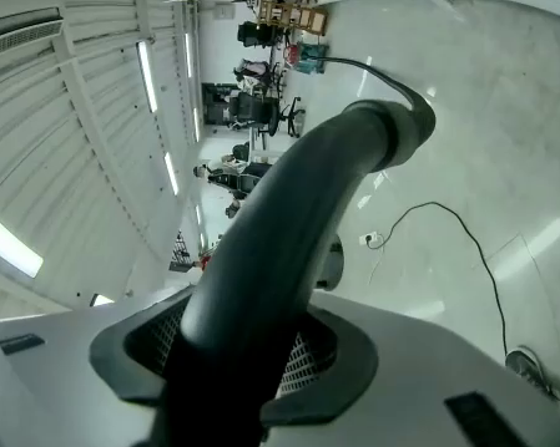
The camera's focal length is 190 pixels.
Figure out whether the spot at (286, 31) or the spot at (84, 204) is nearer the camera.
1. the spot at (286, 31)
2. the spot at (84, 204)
2. the spot at (84, 204)
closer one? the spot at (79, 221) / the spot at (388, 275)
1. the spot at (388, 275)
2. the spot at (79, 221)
1. the spot at (388, 275)
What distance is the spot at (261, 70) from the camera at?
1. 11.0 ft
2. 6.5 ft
1. 11.0 ft
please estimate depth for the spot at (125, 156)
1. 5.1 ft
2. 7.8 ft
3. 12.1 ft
2. 7.8 ft
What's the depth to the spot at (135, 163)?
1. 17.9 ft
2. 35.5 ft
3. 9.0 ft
3. 9.0 ft
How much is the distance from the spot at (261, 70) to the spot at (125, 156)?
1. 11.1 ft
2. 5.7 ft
1. 11.1 ft
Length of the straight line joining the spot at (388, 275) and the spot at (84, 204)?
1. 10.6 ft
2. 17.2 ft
1. 10.6 ft
